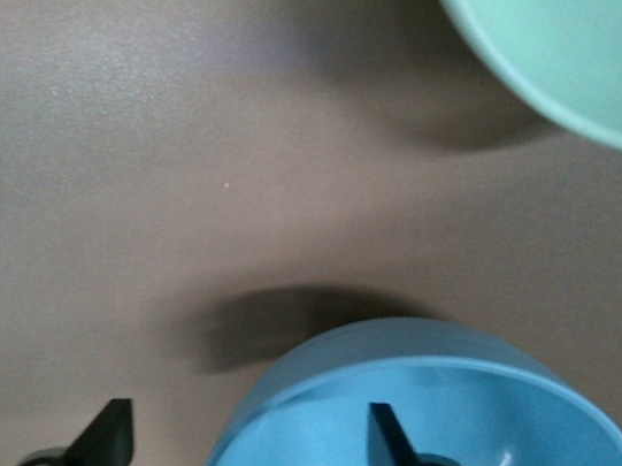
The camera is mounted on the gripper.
(1) Vertically, in the gripper's view, how far is the green bowl at pixel (x=562, y=40) from the jaws' center line? I need it in centimetres.
Solution: 12 centimetres up
(2) Looking at the image, how far left or right of the fingertips is the green bowl at pixel (x=562, y=40)? I need it in centimetres.
Solution: 8 centimetres right
(3) Camera-to-green bowl at pixel (x=562, y=40) range? I need it in centimetres.
Solution: 11 centimetres
